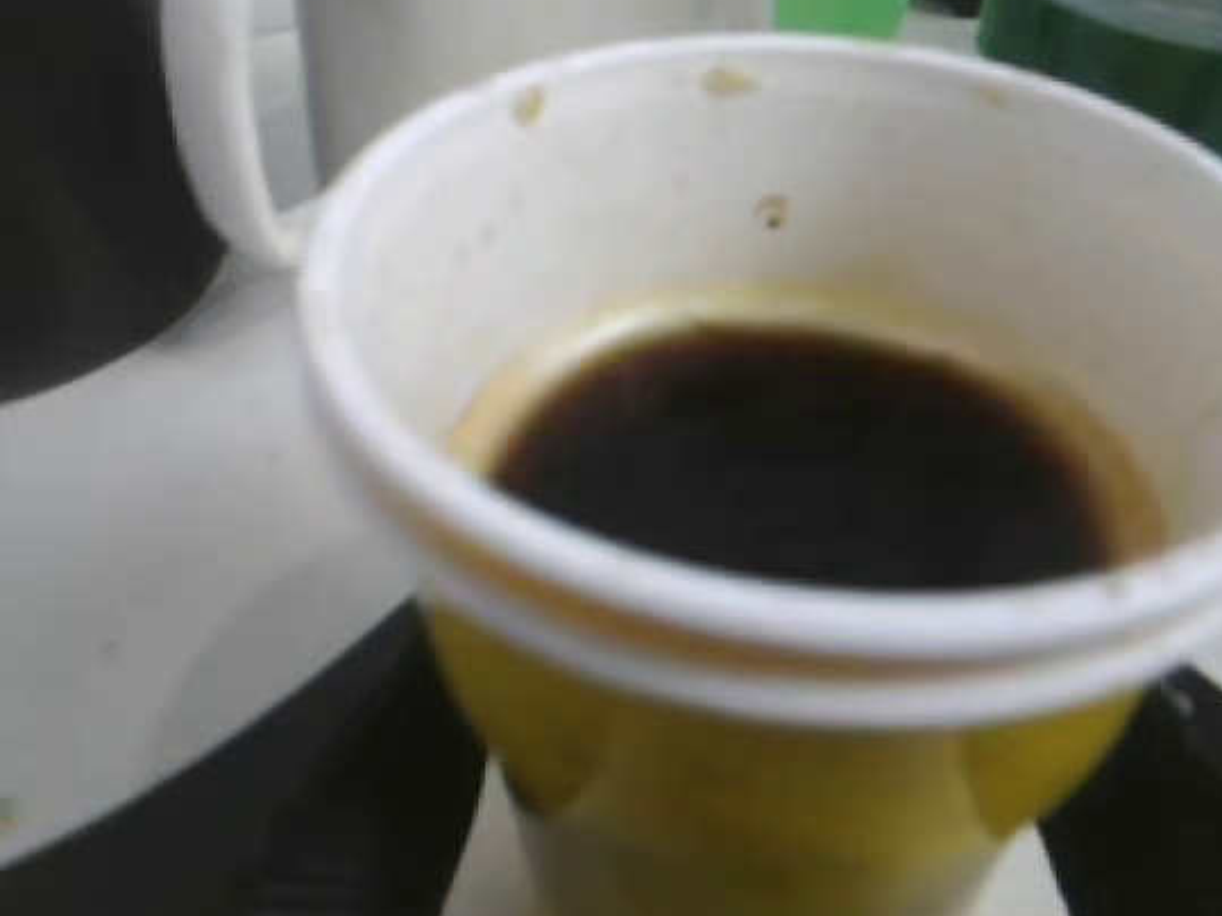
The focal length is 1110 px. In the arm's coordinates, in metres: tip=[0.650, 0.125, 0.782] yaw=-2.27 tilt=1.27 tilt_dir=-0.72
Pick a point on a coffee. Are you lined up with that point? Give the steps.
Coffee: pixel (794, 459)
Spot straight below the gripper: (751, 689)
Error right in the picture: about 0.001 m
Error up in the picture: about 0.002 m
Picture right, in the arm's axes = (cos(yaw), sin(yaw)) = (cos(-2.27), sin(-2.27)) = (-0.644, -0.765)
Picture up, in the arm's axes = (-sin(yaw), cos(yaw)) = (0.765, -0.644)
Move = error right * picture right + error up * picture up = 0.001 * (-0.644, -0.765) + 0.002 * (0.765, -0.644) = (0.001, -0.002) m
New position = tip + move = (0.650, 0.125) + (0.001, -0.002) = (0.651, 0.123) m
Distance to move = sqrt(0.001^2 + (-0.002)^2) = 0.002 m
Lined up (within 0.02 m)? 0.002 < 0.02, so yes
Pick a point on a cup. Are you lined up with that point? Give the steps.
Cup: pixel (771, 765)
Spot straight below the gripper: (751, 689)
Error right in the picture: about -0.003 m
Error up in the picture: about -0.037 m
Picture right, in the arm's axes = (cos(yaw), sin(yaw)) = (cos(-2.27), sin(-2.27)) = (-0.644, -0.765)
Picture up, in the arm's axes = (-sin(yaw), cos(yaw)) = (0.765, -0.644)
Move = error right * picture right + error up * picture up = -0.003 * (-0.644, -0.765) + (-0.037) * (0.765, -0.644) = (-0.026, 0.026) m
New position = tip + move = (0.650, 0.125) + (-0.026, 0.026) = (0.624, 0.151) m
Distance to move = sqrt((-0.026)^2 + 0.026^2) = 0.037 m
Lined up (within 0.02 m)? 0.037 >= 0.02, so no
